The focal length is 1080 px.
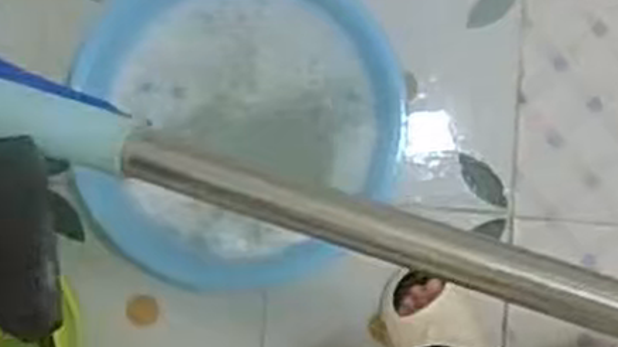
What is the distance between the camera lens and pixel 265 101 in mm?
1287

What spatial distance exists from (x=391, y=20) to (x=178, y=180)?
960 mm

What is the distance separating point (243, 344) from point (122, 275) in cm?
17.3

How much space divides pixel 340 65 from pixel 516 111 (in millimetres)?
255

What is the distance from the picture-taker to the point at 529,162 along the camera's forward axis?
1.367 metres

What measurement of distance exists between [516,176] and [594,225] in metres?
0.115

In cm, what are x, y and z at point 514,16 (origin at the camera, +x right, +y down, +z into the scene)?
(26.3, -20.1, 136.4)

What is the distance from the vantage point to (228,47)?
127.2cm

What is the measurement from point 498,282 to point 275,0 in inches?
34.38

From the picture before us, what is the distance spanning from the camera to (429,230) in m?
0.442

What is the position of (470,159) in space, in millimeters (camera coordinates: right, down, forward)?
(208, -18, 1386)

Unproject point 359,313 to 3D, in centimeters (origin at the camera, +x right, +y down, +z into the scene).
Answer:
(6.4, 17.4, 135.4)

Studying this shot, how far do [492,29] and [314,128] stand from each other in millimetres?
276

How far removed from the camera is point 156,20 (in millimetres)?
1250

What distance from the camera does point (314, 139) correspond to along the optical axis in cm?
129.3

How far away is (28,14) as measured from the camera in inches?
53.84

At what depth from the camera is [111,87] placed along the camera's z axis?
4.057 ft

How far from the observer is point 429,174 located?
54.64 inches

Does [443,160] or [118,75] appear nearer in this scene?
[118,75]

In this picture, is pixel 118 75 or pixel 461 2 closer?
pixel 118 75
